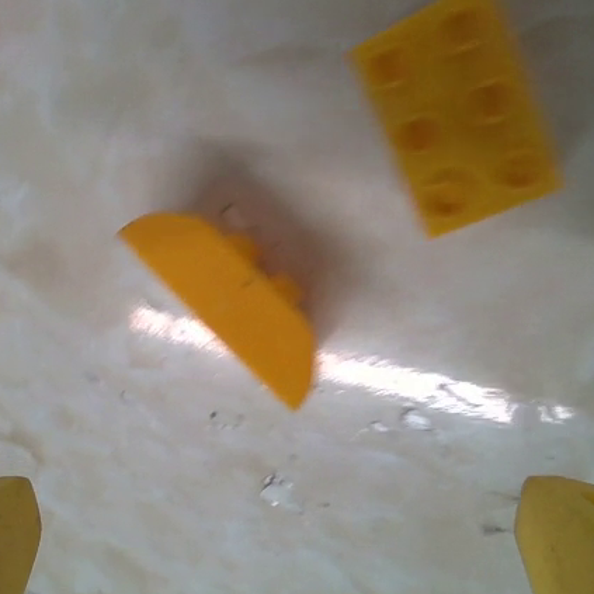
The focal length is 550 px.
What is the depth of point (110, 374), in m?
0.200
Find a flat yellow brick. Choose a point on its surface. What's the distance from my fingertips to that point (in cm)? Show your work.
Where the fingertips would meet: pixel (277, 504), depth: about 9.3 cm
Flat yellow brick: pixel (457, 104), depth: about 11.9 cm
Forward = object depth - fingertip depth = 11.9 - 9.3 = 2.6 cm
Right of the fingertips: about 3.9 cm
Down from the fingertips: about -7.7 cm
Distance = sqrt(forward^2 + right^2 + down^2) = sqrt(2.6^2 + 3.9^2 + (-7.7)^2) = 9.0 cm
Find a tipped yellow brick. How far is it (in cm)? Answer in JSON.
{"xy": [225, 306], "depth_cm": 14.0}
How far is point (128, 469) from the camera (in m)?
0.212
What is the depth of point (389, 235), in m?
0.153
